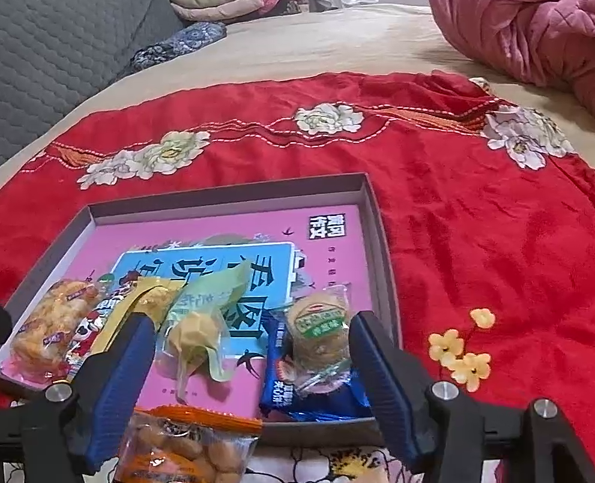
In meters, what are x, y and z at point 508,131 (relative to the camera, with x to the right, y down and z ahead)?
(0.268, -0.131, 0.391)

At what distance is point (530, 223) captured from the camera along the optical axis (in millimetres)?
278

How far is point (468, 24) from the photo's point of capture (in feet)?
1.86

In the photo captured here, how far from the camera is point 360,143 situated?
42.5 centimetres

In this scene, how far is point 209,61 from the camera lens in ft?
3.08

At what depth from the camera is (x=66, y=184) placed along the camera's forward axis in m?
0.46

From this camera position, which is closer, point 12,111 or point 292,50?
point 12,111

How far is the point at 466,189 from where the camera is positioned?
324mm

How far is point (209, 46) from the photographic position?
116.1 centimetres

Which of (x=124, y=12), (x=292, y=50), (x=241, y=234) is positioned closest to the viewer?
(x=241, y=234)

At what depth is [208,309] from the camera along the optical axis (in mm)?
226

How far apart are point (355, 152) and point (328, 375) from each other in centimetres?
28.8

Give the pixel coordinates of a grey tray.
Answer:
[373, 216]

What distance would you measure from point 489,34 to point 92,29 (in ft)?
3.86

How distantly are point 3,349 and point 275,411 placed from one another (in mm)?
236

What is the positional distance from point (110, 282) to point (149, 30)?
1.42 metres

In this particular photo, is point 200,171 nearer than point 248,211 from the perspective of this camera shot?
No

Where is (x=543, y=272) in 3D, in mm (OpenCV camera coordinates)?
(190, 26, 237)
